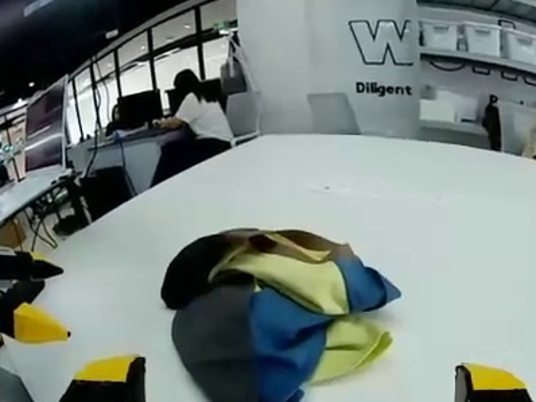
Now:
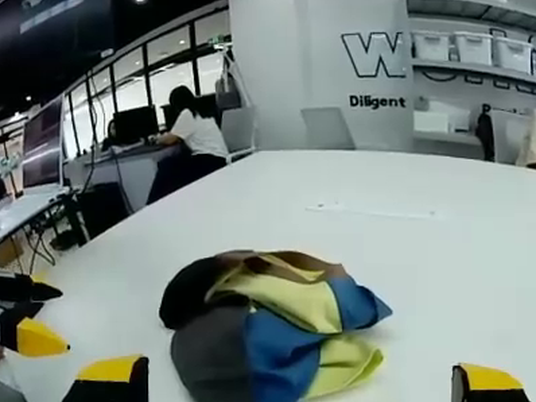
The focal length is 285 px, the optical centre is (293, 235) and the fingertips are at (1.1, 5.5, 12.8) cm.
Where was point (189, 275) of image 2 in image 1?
[192, 253]
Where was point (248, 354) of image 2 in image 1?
[252, 334]
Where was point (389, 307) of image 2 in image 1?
[397, 289]
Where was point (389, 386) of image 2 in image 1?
[397, 370]
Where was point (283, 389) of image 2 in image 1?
[288, 371]
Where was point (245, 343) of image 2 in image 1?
[249, 323]
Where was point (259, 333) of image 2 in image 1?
[263, 313]
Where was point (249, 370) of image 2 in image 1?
[253, 351]
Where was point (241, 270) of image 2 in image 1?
[246, 249]
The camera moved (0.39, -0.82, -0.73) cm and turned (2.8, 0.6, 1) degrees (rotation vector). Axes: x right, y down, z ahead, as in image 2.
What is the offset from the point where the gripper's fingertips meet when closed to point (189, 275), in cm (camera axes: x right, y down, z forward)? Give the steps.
Match in image 1: (192, 253)
Lens distortion: small
Corrected for the turn = (192, 253) rotated by (-2.8, -0.6, -1) degrees = (189, 269)
Disparity in y = 269 - 275 = -6 px, too small to triangulate
Estimated depth ≈ 29.3 cm
Right of the camera ≈ -11.3 cm
Down from the camera ≈ 4.3 cm
From the fingertips = (right, down, depth) - fingertips = (-11.3, 4.3, 29.3) - (1.1, 5.5, 12.8) = (-12.4, -1.2, 16.5) cm
Between the fingers? no
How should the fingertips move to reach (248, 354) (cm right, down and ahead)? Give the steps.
Match in image 1: (252, 334)
Lens distortion: small
Corrected for the turn = (252, 334) rotated by (-2.8, -0.6, -1) degrees = (250, 351)
Disparity in y = 351 - 354 = -3 px, too small to triangulate
Estimated depth ≈ 20.8 cm
Right of the camera ≈ -3.5 cm
Down from the camera ≈ 9.3 cm
From the fingertips = (right, down, depth) - fingertips = (-3.5, 9.3, 20.8) - (1.1, 5.5, 12.8) = (-4.6, 3.8, 8.0) cm
Between the fingers? no
